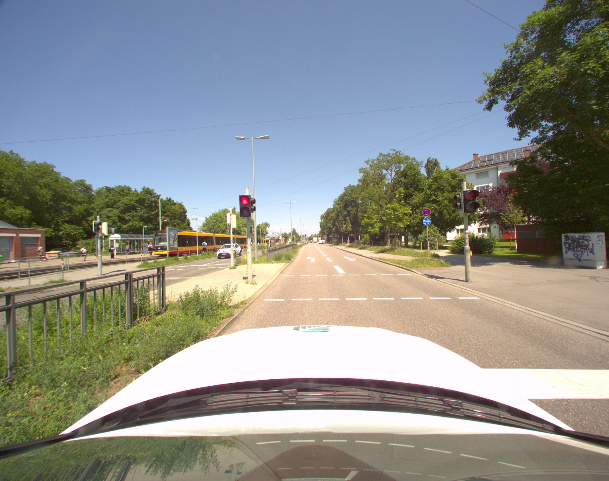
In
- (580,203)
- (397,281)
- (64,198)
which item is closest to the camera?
(397,281)

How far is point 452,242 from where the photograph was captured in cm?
1934

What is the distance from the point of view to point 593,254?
885 cm

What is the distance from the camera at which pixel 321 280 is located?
8.47 m

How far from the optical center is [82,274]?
42.0 feet

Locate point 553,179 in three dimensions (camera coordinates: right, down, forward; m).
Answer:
(11.77, -2.84, 10.96)

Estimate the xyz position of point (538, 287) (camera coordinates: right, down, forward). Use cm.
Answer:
(632, 132, 626)

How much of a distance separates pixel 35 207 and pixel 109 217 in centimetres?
1920

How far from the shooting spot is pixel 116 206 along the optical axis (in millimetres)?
51123

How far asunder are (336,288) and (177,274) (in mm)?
9268

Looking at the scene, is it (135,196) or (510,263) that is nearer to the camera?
(510,263)

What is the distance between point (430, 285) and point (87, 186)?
89610mm

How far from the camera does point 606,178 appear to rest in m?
10.7

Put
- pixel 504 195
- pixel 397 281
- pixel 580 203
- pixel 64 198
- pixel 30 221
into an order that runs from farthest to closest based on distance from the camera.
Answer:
pixel 64 198, pixel 30 221, pixel 504 195, pixel 580 203, pixel 397 281

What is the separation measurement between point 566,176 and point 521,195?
2.55 meters

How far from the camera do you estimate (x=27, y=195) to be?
4528 centimetres

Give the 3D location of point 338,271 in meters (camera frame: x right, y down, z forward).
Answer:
(1.43, 1.52, 10.80)

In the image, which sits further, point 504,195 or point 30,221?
point 30,221

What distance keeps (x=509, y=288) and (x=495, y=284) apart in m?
0.50

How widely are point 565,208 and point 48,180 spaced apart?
92.5m

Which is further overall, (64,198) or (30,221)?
(64,198)

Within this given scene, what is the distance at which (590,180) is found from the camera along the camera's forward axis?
10060 millimetres

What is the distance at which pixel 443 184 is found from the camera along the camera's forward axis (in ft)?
91.4
